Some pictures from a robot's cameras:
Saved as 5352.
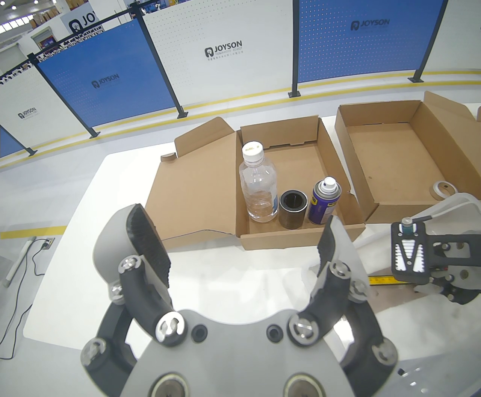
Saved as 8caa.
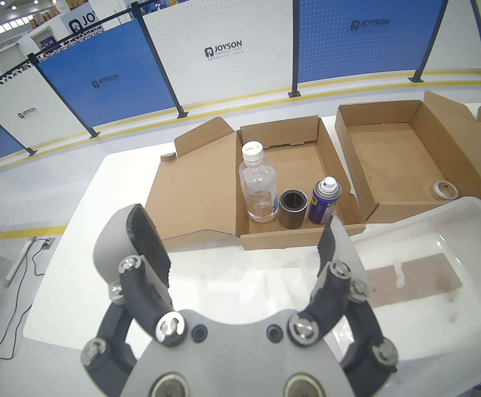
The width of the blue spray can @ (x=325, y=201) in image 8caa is 1.7 inches.
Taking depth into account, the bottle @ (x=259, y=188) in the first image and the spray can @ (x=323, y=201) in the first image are 4.3 inches apart.
